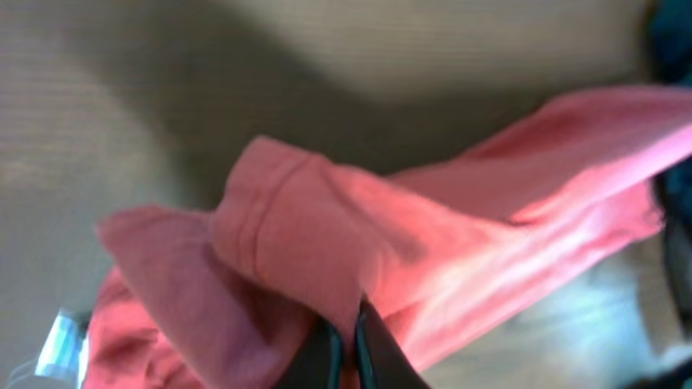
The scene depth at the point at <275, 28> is 30.0cm.
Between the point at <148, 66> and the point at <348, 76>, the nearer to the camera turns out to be the point at <148, 66>.
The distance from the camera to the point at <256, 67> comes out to 29.4cm.
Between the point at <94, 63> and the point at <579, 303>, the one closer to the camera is the point at <94, 63>.
